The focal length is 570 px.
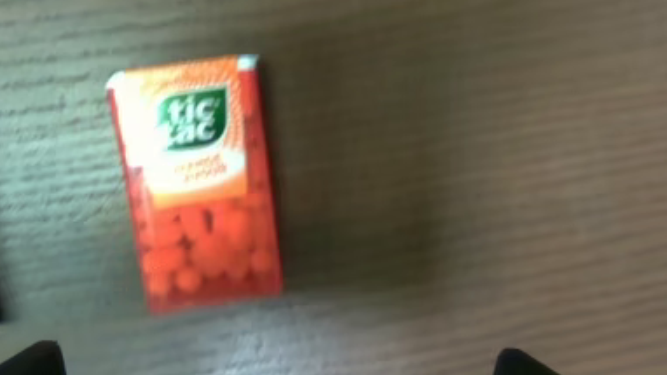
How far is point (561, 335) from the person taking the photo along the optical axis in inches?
7.84

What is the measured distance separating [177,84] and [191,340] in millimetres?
80

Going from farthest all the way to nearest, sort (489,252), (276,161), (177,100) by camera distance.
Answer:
(489,252) → (276,161) → (177,100)

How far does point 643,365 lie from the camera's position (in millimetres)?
208

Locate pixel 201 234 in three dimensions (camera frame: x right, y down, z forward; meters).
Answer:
(-0.034, 0.012, 0.141)

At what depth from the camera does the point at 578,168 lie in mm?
191

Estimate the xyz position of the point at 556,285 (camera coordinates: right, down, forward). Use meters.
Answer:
(0.072, 0.032, 0.195)

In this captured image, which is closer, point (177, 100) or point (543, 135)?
point (177, 100)

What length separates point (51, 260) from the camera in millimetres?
154

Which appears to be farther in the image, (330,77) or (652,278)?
(652,278)

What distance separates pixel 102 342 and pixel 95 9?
0.097 metres

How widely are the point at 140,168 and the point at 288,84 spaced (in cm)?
5.2

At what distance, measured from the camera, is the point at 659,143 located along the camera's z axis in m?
0.197

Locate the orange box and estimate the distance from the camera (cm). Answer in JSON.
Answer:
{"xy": [196, 182], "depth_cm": 13.9}

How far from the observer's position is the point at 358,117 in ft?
0.560

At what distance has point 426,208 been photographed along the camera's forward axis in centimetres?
18.0

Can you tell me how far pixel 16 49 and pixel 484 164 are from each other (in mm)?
142

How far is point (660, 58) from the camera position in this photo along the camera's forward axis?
194mm
